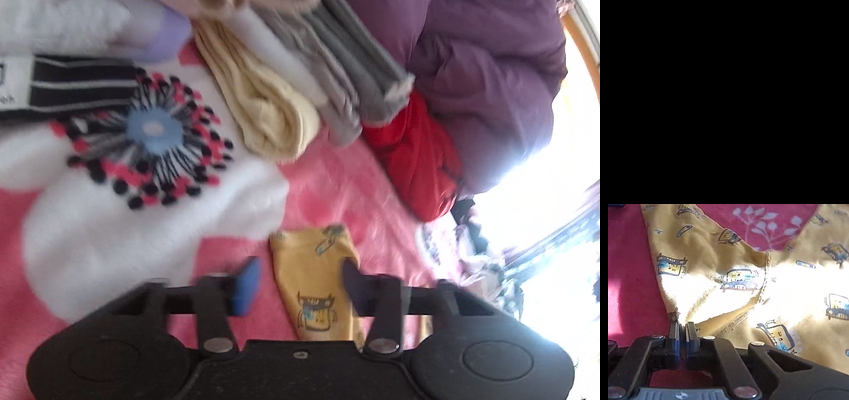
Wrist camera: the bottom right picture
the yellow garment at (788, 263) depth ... 21.3 cm
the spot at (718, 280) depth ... 19.8 cm
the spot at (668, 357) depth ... 9.8 cm
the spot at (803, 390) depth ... 6.1 cm
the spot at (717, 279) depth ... 19.9 cm
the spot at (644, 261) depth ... 22.4 cm
